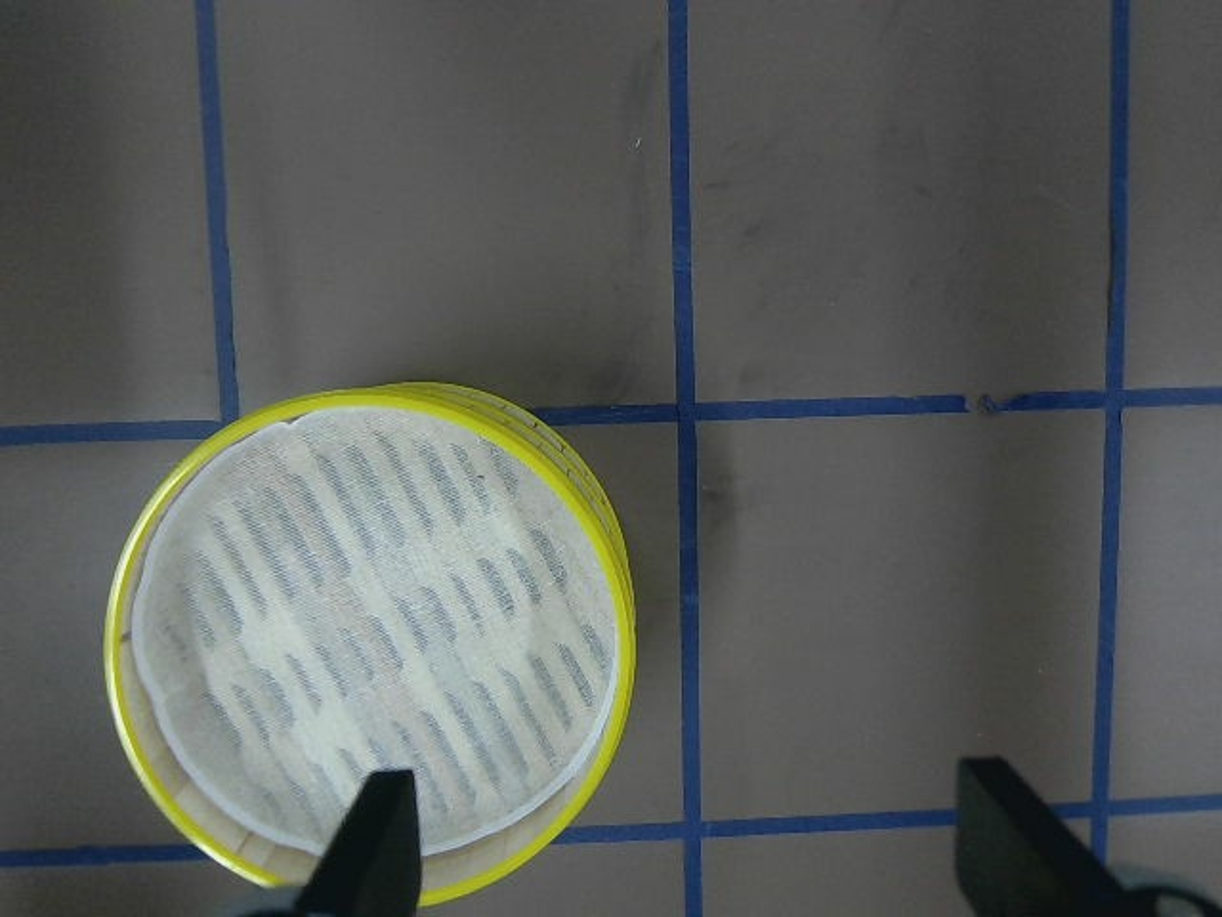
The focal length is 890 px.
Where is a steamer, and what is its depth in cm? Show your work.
Pixel: (375, 640)
Endpoints: (107, 607), (634, 666)
Size in the image = √((634 − 107)² + (666 − 607)²) = 530 px
Real size ≈ 22.6 cm
Distance = focal length × real size ÷ size in the image = 890 × 22.6 ÷ 530 = 38.0 cm
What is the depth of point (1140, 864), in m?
0.520
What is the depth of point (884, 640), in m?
0.500
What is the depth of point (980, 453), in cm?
49.0
